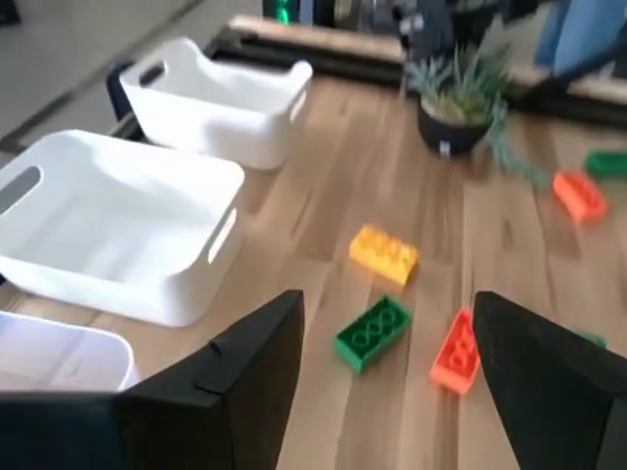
Which way should the camera turn, left or right, for the red-orange block at 456,351 to leave the frame before whatever is at the centre of the current view does? Answer: Left
If you cropped rows off the bottom of the photo one at a time, which of the green block at 372,332 or the yellow block at 383,252 would disappear first? Answer: The green block
